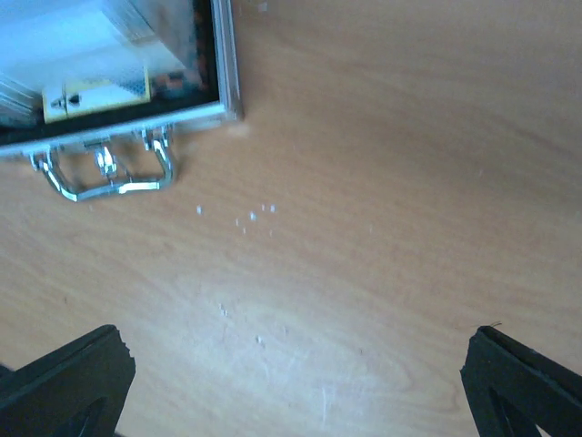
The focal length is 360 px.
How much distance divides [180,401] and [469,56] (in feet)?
1.026

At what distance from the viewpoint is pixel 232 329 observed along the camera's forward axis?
25.7cm

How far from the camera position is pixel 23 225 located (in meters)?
0.298

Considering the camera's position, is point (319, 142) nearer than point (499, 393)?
No

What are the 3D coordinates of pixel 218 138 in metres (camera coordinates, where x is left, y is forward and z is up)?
(0.053, 0.261, 0.058)

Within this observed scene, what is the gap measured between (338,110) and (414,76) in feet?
0.175

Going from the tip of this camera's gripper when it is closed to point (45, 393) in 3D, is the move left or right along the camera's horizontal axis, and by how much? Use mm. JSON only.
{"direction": "left", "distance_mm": 45}

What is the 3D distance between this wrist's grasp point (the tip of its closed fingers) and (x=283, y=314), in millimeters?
157

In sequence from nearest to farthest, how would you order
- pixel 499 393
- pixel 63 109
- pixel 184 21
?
pixel 499 393 → pixel 184 21 → pixel 63 109

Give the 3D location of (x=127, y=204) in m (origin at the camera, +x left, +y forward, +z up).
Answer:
(0.128, 0.276, 0.011)

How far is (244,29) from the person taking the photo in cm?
25.8

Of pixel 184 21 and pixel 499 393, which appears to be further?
pixel 184 21

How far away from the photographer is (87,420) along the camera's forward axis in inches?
3.12

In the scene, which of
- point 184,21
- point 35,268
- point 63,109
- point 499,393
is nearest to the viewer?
point 499,393

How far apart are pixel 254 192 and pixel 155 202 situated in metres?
0.079

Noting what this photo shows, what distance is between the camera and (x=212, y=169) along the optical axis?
261 millimetres

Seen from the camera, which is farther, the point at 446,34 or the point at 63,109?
the point at 63,109

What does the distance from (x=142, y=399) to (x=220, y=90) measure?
23.6 centimetres

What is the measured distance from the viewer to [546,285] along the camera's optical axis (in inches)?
8.45

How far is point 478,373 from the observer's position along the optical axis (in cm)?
8.5

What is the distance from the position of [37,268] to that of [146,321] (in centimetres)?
11.0

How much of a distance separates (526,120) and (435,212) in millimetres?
78

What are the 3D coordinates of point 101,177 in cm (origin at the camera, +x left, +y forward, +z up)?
(15.1, 28.1, 3.2)

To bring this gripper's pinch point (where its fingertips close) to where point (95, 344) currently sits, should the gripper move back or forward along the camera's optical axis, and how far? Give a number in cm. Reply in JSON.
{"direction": "back", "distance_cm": 1.8}

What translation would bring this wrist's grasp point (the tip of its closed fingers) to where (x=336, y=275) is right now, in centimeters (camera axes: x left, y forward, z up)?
(-2.9, 14.6, -0.5)

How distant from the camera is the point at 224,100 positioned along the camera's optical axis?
0.226 m

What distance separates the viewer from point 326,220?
0.244 meters
